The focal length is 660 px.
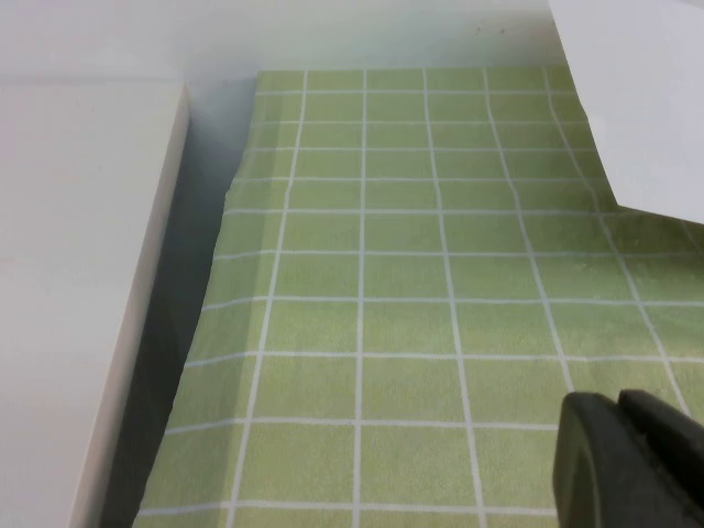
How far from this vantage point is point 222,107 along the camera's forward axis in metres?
0.59

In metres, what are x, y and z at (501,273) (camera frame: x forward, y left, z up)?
(0.368, -0.085, 0.000)

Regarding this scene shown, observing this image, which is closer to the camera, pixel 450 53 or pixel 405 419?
pixel 405 419

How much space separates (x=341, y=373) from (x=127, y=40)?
38.1 cm

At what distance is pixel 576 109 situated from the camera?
1.687 feet

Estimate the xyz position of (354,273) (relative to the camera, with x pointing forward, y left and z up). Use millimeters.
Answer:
(371, -4, 0)

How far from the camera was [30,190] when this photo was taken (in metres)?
0.45

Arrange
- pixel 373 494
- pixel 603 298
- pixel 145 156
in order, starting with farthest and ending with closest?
pixel 145 156 > pixel 603 298 > pixel 373 494

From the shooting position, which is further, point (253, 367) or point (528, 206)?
point (528, 206)

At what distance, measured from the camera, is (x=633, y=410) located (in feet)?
0.33

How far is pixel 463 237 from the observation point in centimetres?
39.5

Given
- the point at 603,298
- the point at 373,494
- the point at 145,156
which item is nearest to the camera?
the point at 373,494

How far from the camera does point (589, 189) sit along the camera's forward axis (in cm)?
43.0

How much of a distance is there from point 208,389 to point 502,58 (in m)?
0.39

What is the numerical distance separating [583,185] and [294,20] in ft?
0.88

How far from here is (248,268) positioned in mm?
377

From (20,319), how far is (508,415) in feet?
0.83

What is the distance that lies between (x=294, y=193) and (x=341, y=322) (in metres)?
0.13

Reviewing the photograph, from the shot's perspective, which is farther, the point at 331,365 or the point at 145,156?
the point at 145,156

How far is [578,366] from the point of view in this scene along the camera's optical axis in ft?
1.03

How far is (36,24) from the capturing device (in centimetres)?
54.3

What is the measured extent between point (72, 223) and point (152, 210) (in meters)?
0.05

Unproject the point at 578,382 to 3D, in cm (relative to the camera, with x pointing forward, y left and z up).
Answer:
(30.8, -10.6, -5.0)
